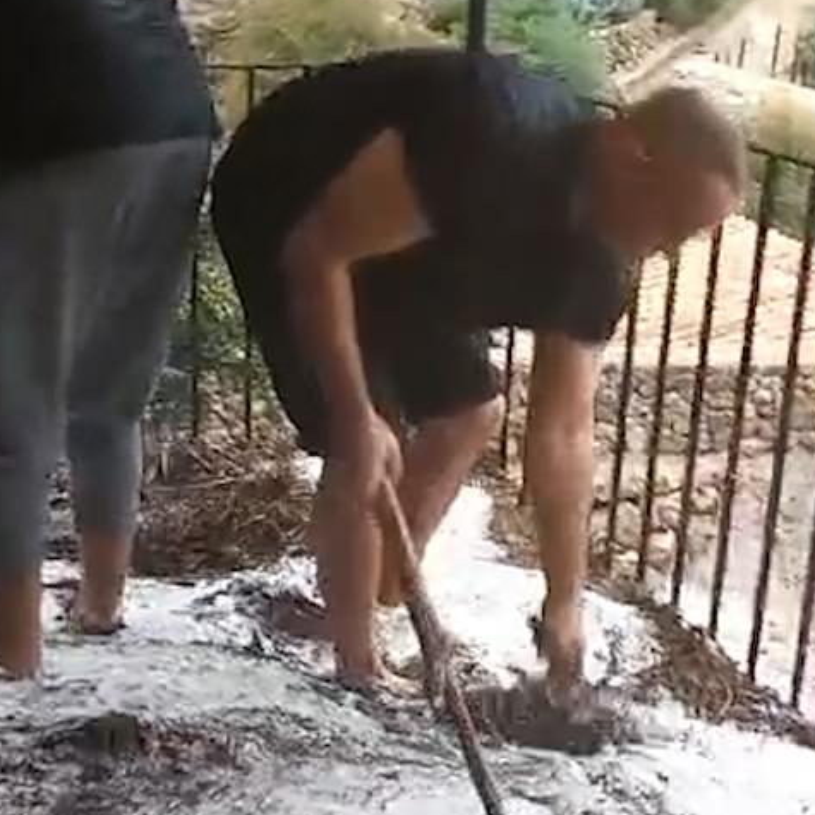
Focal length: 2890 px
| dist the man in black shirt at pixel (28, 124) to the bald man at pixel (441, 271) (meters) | 0.72 |
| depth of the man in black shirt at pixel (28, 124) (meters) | 4.78 |
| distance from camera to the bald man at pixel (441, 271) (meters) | 4.76 |
